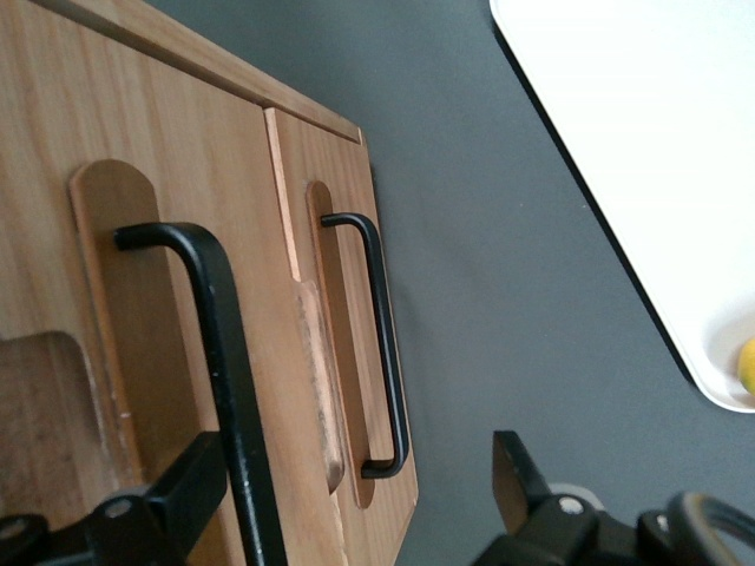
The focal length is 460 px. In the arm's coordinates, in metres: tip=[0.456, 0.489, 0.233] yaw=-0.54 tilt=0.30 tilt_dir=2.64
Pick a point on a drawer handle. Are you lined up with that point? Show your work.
Drawer handle: at (203, 256)
Where the gripper would land: (458, 304)
Gap right in the picture: about -0.037 m
Gap up in the picture: about 0.064 m
Picture right, in the arm's axes = (cos(yaw), sin(yaw)) = (cos(-0.54), sin(-0.54)) = (0.858, -0.514)
Picture up, in the arm's axes = (-sin(yaw), cos(yaw)) = (0.514, 0.858)
Move = gap right * picture right + gap up * picture up = -0.037 * (0.858, -0.514) + 0.064 * (0.514, 0.858) = (0.001, 0.074) m
Target = tip + move = (0.456, 0.489) + (0.001, 0.074) = (0.457, 0.563) m
Distance to move = sqrt(0.001^2 + 0.074^2) = 0.074 m
Lined up (within 0.02 m)? 0.074 >= 0.02, so no
